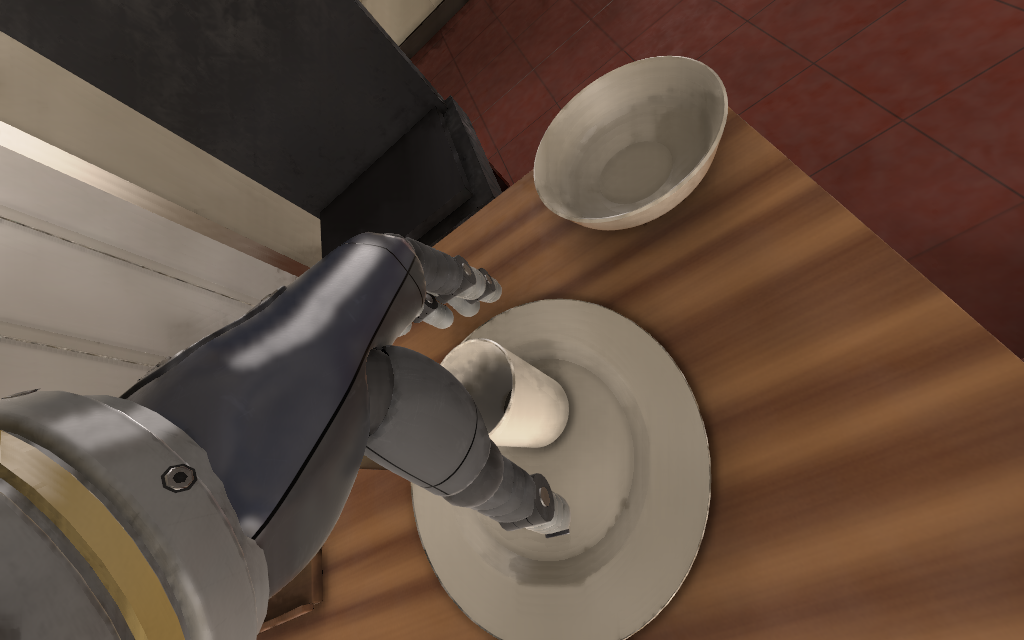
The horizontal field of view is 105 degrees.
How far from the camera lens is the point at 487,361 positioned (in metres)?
0.286

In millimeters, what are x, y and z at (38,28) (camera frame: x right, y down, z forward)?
(-845, -520, 708)

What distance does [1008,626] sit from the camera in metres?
0.168

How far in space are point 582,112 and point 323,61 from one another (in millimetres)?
799

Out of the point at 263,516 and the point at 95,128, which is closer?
the point at 263,516

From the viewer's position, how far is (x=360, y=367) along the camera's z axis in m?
0.089

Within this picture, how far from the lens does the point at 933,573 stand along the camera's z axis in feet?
0.604

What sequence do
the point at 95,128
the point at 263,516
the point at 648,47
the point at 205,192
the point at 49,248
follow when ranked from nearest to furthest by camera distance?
the point at 263,516 < the point at 49,248 < the point at 95,128 < the point at 205,192 < the point at 648,47

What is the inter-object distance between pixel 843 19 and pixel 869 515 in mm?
1479

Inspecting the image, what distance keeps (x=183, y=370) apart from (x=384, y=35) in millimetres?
1039

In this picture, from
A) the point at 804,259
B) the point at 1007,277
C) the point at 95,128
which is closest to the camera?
the point at 804,259

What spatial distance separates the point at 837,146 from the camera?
38.99 inches

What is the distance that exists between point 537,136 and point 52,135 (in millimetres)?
1432

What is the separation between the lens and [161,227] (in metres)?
1.040

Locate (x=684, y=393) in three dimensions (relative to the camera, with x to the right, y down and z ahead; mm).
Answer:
(109, 46, 250)

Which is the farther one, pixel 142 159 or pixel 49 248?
pixel 142 159

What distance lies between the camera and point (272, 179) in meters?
1.045

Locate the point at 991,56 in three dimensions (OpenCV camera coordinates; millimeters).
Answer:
(1068, -587, 884)

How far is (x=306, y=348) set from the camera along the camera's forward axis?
3.16 inches

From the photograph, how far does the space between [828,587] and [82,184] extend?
57.21 inches

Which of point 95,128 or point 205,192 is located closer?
point 95,128

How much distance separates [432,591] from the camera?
316 mm

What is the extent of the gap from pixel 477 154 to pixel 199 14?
57.5cm
